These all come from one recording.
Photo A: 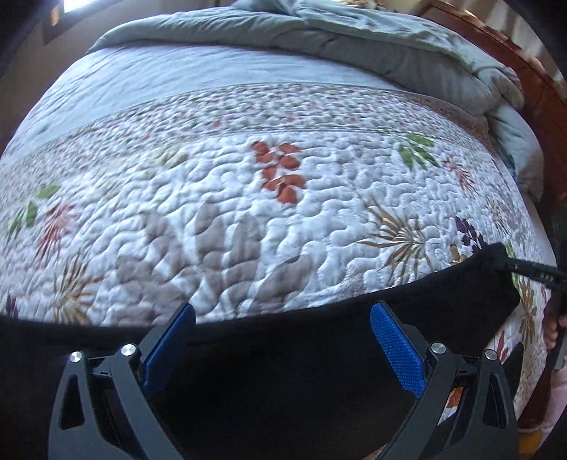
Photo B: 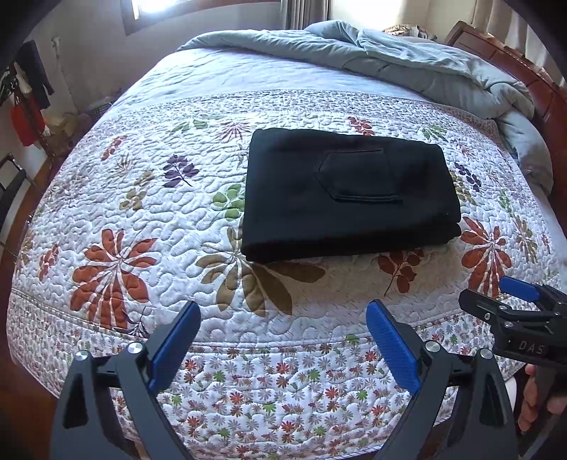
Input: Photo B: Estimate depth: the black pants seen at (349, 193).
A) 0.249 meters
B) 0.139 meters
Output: A)
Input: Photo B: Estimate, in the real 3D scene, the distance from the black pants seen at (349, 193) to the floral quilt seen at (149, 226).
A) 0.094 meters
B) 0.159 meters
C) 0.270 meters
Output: C)
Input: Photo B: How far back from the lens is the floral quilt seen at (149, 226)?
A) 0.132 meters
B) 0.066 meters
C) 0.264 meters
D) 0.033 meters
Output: C)
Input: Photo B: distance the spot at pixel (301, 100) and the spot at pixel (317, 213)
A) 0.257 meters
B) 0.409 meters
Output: B)
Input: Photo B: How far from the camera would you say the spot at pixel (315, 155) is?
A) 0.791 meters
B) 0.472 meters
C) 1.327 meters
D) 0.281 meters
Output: D)
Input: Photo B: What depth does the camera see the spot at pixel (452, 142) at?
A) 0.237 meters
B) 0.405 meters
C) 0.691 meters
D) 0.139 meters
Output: B)
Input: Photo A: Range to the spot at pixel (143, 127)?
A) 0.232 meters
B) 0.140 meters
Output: A)
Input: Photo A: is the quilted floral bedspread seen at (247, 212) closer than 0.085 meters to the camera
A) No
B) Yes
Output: A)
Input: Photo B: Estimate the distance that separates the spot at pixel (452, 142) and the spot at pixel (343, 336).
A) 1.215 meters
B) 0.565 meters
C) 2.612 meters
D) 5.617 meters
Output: B)
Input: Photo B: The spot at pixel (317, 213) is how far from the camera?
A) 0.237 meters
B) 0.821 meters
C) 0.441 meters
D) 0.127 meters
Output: A)
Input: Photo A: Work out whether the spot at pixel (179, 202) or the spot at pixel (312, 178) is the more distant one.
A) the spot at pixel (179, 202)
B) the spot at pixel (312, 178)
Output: B)
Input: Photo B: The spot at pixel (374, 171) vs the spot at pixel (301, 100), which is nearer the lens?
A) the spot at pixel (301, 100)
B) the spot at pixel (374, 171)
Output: B)
